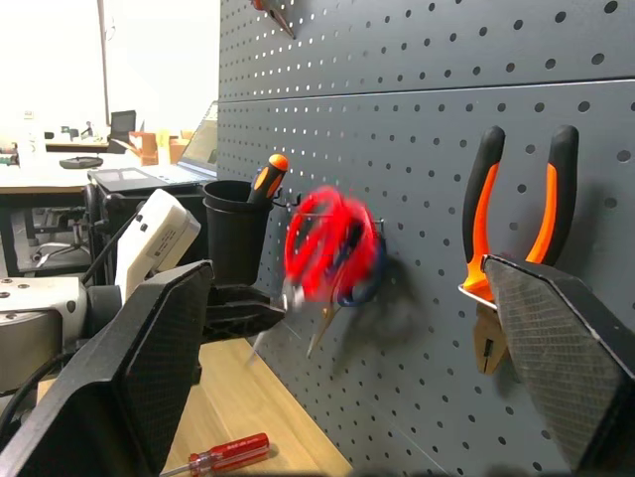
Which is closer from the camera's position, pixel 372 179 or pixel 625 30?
pixel 625 30

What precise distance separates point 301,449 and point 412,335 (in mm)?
220

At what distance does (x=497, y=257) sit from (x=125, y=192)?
78.1cm

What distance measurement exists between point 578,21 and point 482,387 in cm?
23.0

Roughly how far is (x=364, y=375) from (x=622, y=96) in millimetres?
300

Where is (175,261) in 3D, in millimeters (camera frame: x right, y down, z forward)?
(-98, 15, 275)

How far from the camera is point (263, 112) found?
527 mm

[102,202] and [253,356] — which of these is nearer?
[253,356]

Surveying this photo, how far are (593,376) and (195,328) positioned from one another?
0.260 feet

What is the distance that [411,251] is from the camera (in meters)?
0.315

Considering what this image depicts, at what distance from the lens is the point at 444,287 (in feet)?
0.951

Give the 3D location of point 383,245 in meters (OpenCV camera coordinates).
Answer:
(0.061, 0.004, 0.338)

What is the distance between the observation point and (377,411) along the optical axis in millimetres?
373

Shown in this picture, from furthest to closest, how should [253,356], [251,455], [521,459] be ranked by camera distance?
[253,356] > [251,455] > [521,459]

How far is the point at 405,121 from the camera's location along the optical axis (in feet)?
1.021

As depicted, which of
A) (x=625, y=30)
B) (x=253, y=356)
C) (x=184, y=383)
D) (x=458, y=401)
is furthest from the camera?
(x=253, y=356)

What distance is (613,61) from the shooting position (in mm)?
193

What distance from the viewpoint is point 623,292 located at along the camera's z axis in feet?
0.640

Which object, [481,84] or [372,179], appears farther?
[372,179]

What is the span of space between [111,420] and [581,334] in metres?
0.081

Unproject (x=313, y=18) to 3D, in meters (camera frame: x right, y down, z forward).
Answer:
(-0.001, -0.238, 0.411)

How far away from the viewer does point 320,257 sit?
326mm

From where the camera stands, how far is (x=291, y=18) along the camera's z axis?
1.469 feet
